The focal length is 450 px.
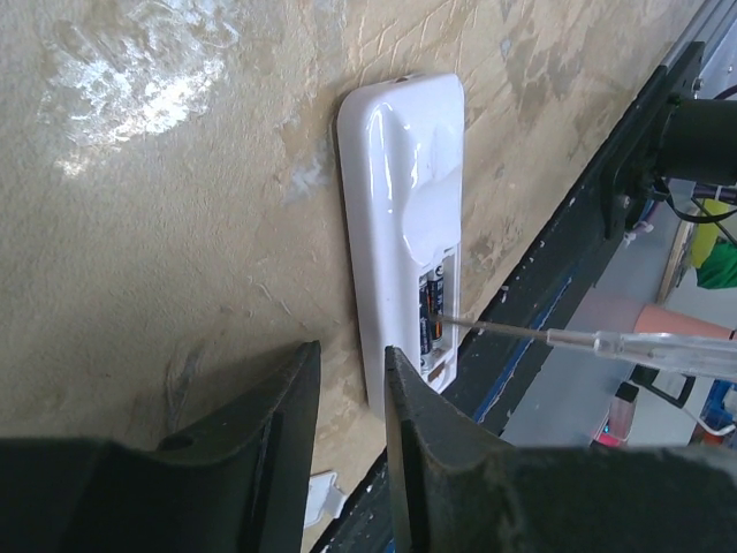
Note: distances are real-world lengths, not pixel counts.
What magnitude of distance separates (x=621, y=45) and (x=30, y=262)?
0.33 metres

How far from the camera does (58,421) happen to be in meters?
0.10

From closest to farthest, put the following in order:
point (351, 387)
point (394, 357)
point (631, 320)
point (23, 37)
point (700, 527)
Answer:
point (700, 527) → point (23, 37) → point (394, 357) → point (351, 387) → point (631, 320)

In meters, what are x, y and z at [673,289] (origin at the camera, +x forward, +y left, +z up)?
(0.796, -0.532, -0.017)

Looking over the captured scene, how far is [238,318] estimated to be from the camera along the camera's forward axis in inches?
4.95

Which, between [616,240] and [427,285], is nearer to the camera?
[427,285]

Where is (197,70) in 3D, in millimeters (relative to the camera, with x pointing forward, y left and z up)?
(96, 39, 45)

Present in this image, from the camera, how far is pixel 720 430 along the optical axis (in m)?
2.09

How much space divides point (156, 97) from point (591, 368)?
50.6 cm

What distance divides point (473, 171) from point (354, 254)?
8.3cm

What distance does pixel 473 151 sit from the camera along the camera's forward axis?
0.19 meters

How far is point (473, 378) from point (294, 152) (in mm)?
181

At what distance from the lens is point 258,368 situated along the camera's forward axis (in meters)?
0.14

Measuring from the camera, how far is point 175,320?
111 millimetres

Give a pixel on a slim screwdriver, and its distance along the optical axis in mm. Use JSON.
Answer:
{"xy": [622, 342], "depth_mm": 144}

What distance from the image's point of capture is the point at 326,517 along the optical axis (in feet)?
0.64

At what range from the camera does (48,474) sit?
0.104 feet

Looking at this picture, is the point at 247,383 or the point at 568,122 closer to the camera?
the point at 247,383
